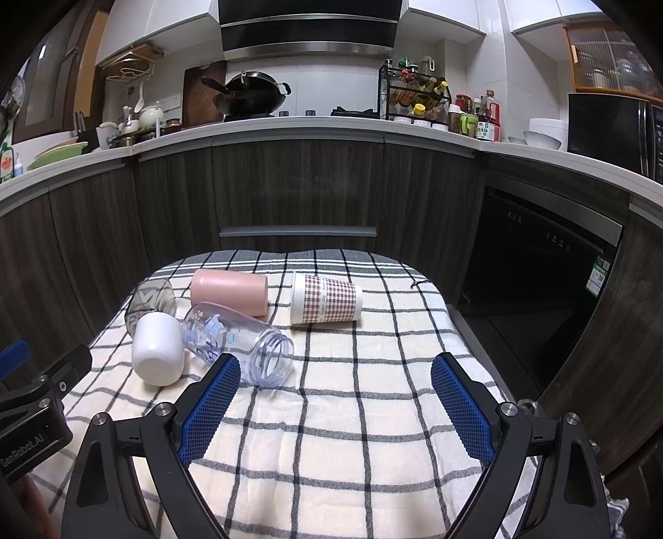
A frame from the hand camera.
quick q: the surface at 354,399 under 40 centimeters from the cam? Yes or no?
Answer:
yes
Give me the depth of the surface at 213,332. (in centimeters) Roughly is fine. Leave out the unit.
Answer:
24
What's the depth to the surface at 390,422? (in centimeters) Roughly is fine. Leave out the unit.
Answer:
22
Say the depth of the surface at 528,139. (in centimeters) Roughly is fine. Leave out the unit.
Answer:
62
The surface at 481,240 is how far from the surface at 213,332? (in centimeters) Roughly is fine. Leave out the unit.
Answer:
96
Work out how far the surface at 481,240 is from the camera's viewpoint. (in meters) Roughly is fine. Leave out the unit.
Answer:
0.87
